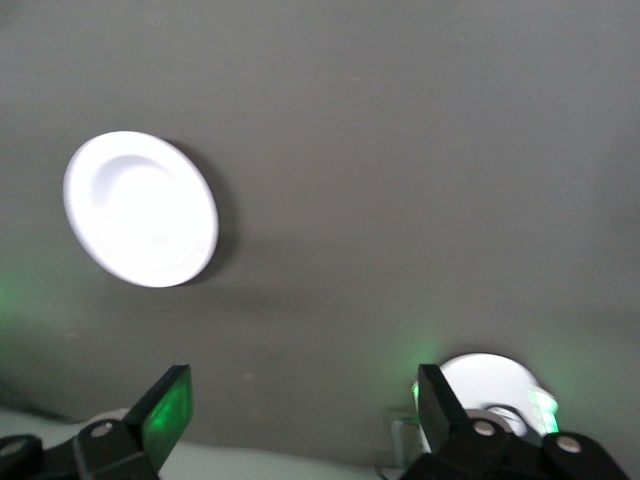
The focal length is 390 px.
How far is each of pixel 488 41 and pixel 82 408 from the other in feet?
3.00

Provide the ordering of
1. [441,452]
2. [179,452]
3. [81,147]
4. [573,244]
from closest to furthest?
[441,452], [573,244], [81,147], [179,452]

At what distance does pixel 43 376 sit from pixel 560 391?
35.44 inches

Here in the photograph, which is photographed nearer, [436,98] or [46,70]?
[436,98]

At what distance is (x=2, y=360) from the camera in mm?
749

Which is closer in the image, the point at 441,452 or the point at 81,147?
the point at 441,452

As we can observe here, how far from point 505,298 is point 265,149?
0.37 m

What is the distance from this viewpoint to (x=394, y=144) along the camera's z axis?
0.46m

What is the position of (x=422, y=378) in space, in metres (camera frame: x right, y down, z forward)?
(0.036, 0.050, 0.139)

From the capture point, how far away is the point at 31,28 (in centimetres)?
49.5

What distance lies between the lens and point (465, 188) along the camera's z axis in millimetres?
462

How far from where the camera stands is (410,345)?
555mm

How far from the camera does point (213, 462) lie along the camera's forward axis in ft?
2.29

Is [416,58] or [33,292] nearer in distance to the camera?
[416,58]

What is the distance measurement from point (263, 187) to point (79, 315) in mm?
424

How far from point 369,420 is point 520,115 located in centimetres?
49.3

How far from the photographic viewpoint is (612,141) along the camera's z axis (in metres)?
0.41

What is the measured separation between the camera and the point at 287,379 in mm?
623

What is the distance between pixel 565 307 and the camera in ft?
1.61

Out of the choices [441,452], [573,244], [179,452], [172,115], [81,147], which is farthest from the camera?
[179,452]

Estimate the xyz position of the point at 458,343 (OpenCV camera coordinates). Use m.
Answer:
(0.190, 0.143, 0.540)

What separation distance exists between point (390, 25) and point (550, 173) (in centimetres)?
24.4

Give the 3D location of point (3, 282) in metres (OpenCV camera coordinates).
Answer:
(-0.559, 0.072, 0.671)
